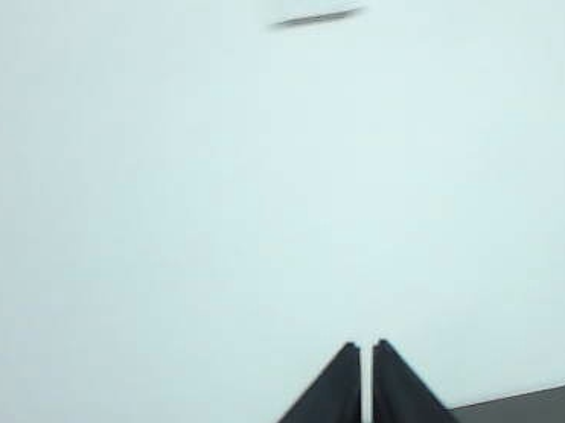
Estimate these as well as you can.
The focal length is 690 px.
sensor-to-surface at (210, 52) distance	723 millimetres
the surface at (524, 279) depth from viewpoint	772 millimetres
distance camera to the surface at (194, 8)	714 millimetres
range to the surface at (122, 350)	763 millimetres
distance from the surface at (241, 286) to the surface at (524, 279)	322 millimetres
the surface at (329, 174) observed depth	742 millimetres
